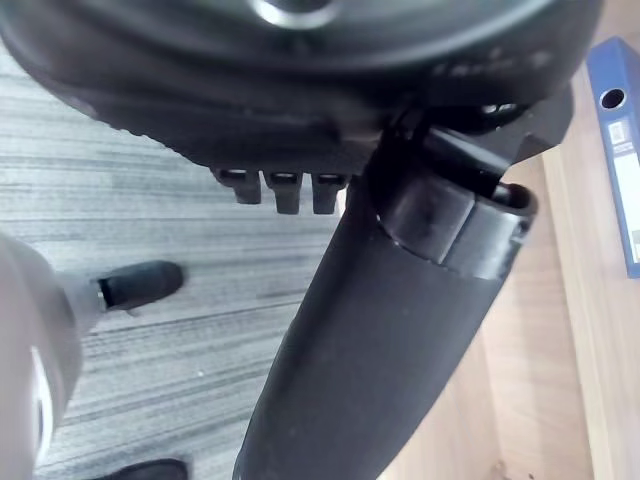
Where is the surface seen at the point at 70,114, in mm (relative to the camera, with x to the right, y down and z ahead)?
(-446, -241, 506)

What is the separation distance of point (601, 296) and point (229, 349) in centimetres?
57.3

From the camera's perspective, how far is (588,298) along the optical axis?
0.32m

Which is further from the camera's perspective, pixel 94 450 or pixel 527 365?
pixel 527 365

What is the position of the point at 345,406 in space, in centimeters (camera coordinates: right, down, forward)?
(0.2, 2.8, 5.6)

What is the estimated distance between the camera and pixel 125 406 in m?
0.49

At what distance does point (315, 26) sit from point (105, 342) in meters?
0.61

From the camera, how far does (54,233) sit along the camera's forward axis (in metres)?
0.48

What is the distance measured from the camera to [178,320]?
544 millimetres

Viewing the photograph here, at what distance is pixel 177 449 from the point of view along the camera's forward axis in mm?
519

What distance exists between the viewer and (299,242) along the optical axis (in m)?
0.67

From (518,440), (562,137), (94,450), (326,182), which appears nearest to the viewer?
(562,137)

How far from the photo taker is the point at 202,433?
1.768ft

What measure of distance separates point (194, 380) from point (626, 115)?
2.483ft

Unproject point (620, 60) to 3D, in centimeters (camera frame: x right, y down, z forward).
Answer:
(36.1, -24.4, 36.2)

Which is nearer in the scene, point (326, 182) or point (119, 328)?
point (326, 182)

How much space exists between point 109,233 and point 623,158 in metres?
0.77

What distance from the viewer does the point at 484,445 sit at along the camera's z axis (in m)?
0.76

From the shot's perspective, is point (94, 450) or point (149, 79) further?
point (94, 450)

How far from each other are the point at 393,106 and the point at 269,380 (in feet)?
0.20

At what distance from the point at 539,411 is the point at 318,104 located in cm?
88.6

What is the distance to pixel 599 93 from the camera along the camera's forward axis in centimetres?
38.4

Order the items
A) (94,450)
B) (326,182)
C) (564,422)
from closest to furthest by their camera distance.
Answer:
(326,182) → (94,450) → (564,422)
